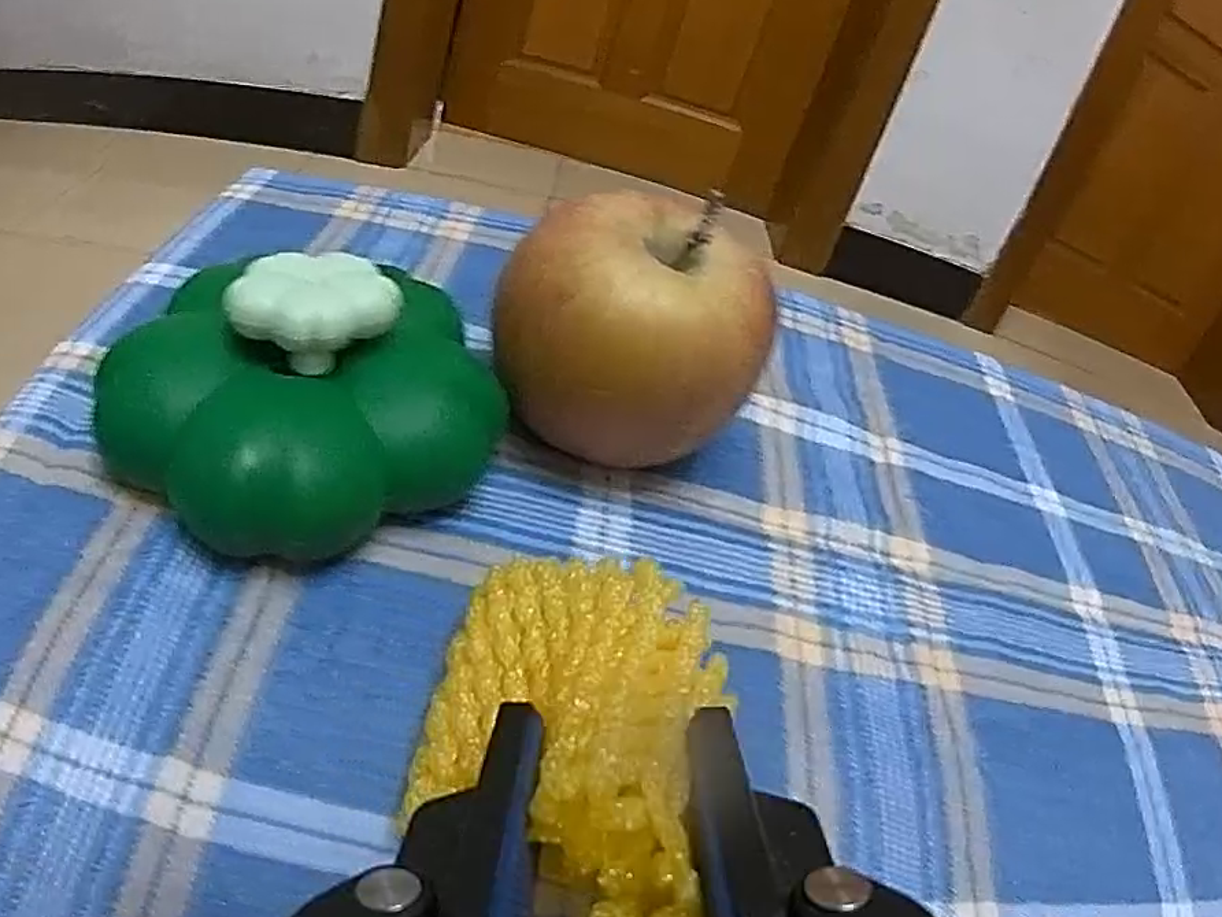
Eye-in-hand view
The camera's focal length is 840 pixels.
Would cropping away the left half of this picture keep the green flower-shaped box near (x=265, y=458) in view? No.
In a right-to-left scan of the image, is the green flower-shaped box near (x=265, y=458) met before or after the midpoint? After.
